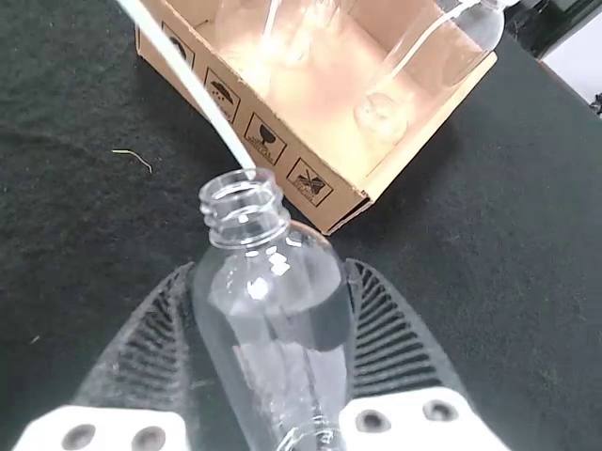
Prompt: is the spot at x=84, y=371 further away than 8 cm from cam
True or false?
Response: True.

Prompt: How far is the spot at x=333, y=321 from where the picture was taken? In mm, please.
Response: It's roughly 127 mm from the lens.

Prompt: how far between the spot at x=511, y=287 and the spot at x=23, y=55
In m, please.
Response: 0.31 m or so.

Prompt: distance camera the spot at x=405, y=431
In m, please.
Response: It's 0.08 m away.

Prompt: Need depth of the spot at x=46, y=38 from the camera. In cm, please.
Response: 23 cm from the camera.

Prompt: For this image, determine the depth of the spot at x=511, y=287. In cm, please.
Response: Roughly 27 cm from the viewpoint.

